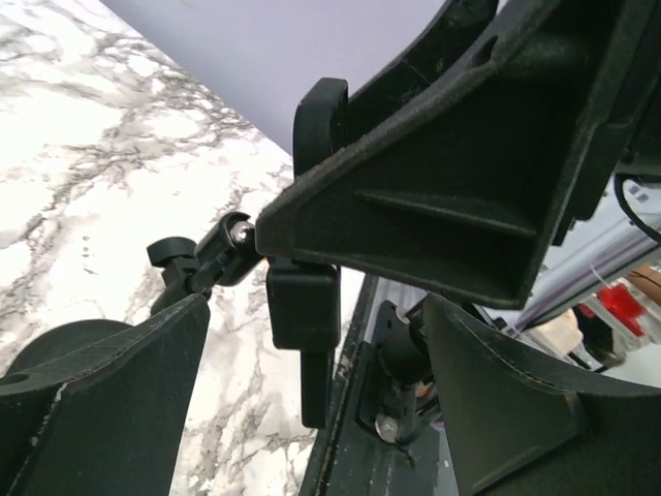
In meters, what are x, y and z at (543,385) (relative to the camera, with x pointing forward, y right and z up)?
(0.067, 0.035, -0.022)

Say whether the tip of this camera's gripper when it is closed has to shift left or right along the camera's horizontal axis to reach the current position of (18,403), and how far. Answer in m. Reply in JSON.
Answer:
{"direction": "left", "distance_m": 0.041}

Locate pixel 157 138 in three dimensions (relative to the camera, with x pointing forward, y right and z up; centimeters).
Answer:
(49.7, -21.8, 14.1)

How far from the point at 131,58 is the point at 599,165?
63.9cm

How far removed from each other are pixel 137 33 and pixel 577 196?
0.710 m

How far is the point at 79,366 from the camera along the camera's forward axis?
0.083 metres

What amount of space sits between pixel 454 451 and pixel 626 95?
96 millimetres

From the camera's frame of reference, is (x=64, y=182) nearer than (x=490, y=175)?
No

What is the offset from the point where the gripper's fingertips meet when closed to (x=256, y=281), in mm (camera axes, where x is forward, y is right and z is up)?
(303, -79, -13)

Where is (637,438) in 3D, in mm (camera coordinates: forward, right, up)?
(50, 38, -23)

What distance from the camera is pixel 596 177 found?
0.348 ft

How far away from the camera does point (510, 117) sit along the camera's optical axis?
0.097m

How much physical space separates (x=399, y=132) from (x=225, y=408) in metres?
0.307

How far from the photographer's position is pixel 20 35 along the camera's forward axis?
18.20 inches

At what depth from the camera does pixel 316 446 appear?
14.53 inches

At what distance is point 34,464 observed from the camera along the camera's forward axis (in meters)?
0.064

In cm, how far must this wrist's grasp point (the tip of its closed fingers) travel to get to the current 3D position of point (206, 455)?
22.8

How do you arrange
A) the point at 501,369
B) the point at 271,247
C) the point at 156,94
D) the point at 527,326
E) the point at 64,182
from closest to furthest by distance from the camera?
the point at 501,369 < the point at 271,247 < the point at 64,182 < the point at 156,94 < the point at 527,326

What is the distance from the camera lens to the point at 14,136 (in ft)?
1.235

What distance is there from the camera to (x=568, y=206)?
0.373 ft

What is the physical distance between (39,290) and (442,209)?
326 mm

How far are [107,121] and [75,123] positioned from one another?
1.50 inches

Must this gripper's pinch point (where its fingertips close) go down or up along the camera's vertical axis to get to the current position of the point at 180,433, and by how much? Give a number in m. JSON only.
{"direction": "down", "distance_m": 0.037}

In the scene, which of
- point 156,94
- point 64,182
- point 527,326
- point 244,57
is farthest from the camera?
point 527,326

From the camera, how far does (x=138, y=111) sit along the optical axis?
0.507m

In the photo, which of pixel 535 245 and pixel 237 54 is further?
pixel 237 54

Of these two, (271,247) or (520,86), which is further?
(271,247)
